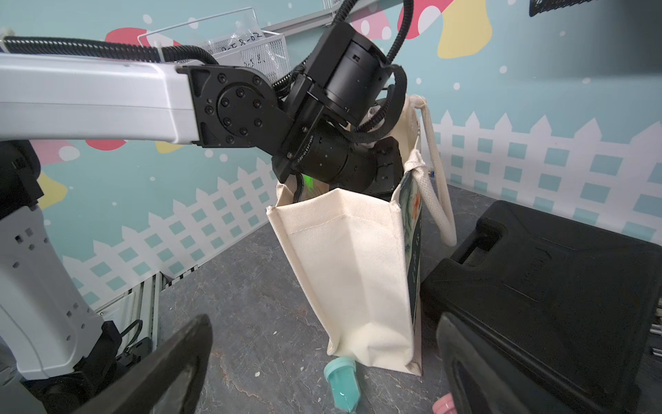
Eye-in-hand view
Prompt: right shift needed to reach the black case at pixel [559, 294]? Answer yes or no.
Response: Yes

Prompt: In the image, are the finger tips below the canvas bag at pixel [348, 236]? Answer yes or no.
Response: Yes

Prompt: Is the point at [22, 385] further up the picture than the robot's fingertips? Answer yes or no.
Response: No

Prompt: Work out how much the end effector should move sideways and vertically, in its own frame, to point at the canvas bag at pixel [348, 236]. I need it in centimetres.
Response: Right 2.0 centimeters, then down 4.4 centimeters

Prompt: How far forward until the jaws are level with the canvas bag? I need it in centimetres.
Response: 12.8 centimeters

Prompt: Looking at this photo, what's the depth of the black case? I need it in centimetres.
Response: 27.0 centimeters

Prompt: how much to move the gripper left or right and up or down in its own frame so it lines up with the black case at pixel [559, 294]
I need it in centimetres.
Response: Right 27.2 centimeters, then down 12.4 centimeters

